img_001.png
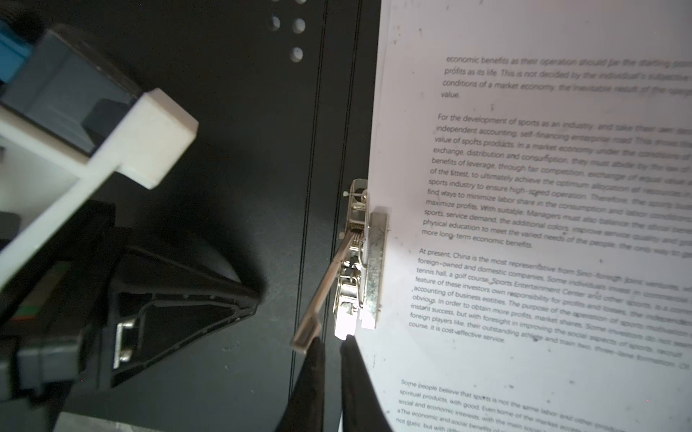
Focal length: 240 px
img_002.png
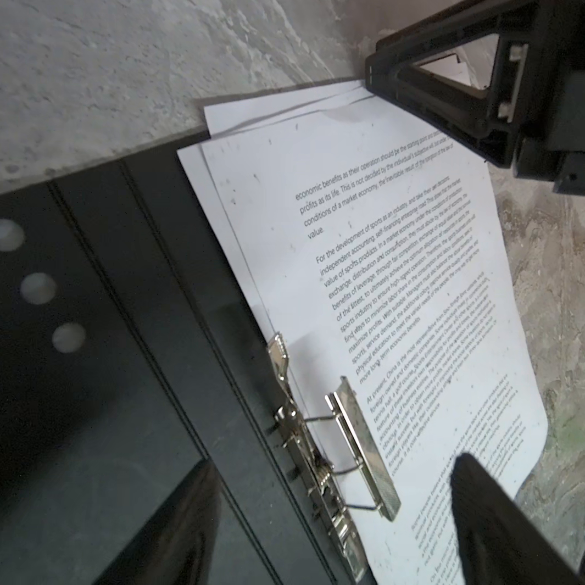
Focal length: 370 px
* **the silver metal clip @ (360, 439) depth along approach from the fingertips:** 5.2 centimeters
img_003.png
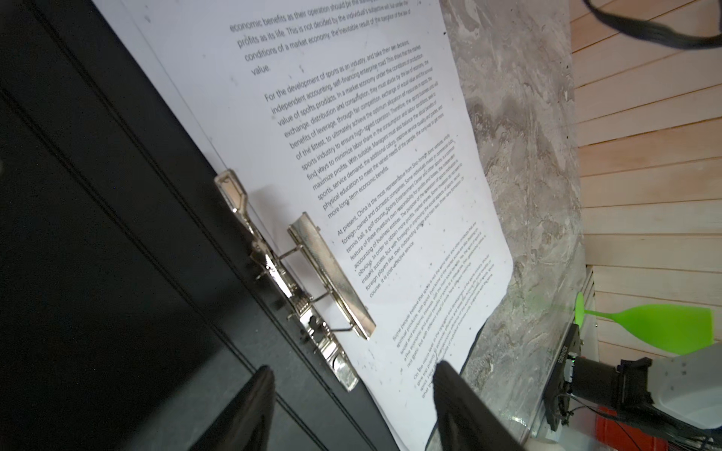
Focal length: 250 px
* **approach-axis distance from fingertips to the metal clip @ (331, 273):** 3.8 centimeters
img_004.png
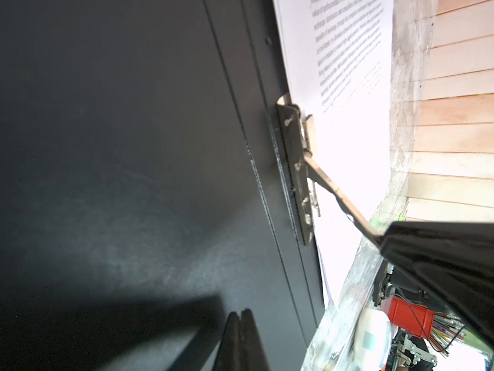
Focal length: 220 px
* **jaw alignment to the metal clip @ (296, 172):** 3.1 centimeters to the right, 4.7 centimeters up
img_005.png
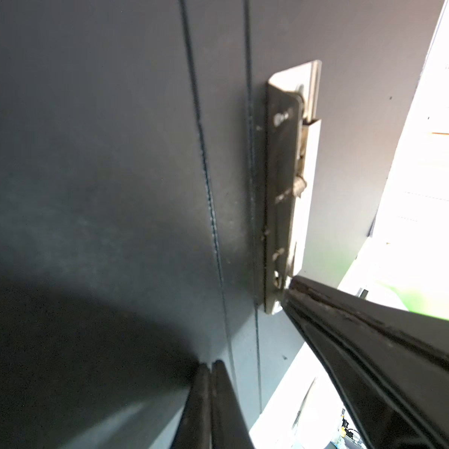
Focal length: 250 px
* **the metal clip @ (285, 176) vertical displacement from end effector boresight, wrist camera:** 6.7 centimeters up
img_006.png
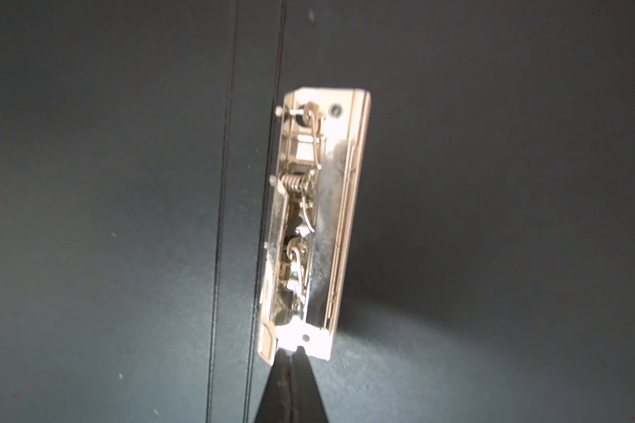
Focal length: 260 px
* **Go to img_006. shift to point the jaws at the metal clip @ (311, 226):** 1.0 centimeters to the right, 3.7 centimeters up
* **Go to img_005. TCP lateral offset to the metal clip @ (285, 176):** 2.5 centimeters to the right
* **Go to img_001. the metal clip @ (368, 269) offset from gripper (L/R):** 2.5 centimeters to the right
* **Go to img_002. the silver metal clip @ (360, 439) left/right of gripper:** right
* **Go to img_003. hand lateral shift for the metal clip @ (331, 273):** 0.9 centimeters to the left
